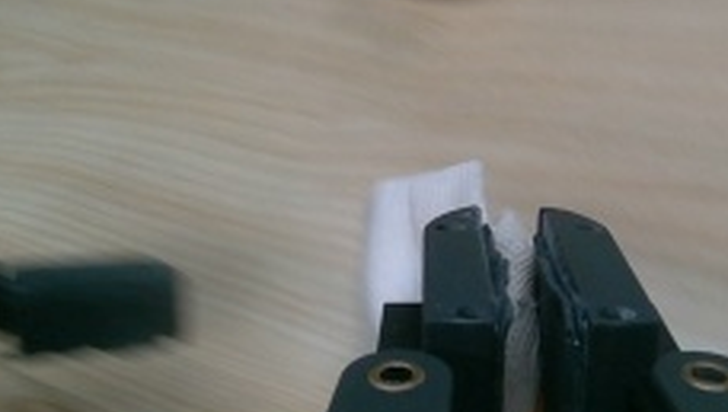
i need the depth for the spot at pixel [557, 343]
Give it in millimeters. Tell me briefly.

The distance from the camera to the spot at pixel [557, 343] is 82 mm.

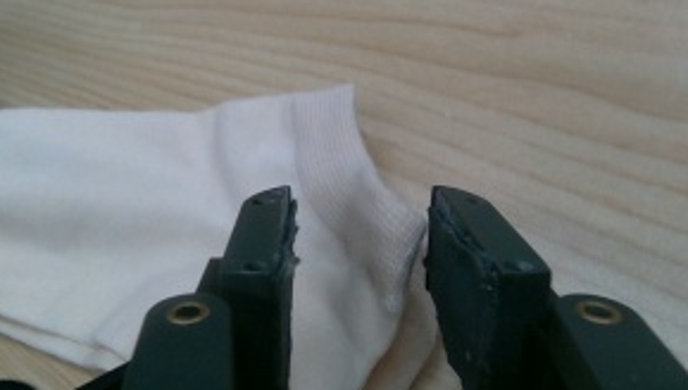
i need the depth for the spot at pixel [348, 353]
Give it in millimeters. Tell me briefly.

The distance from the camera to the spot at pixel [348, 353] is 99 mm.

